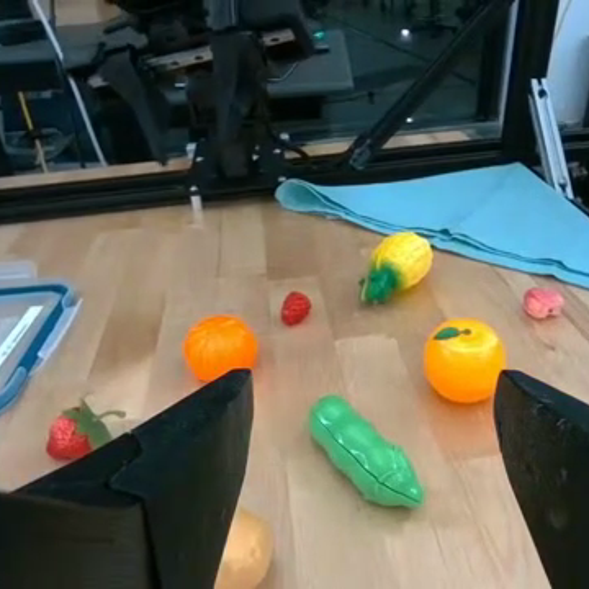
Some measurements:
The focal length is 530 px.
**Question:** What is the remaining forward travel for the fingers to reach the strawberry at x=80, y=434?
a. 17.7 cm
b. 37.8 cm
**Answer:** a

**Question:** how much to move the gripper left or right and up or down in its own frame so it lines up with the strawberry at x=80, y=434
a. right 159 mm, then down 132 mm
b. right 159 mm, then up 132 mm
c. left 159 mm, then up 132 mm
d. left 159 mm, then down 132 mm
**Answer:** d

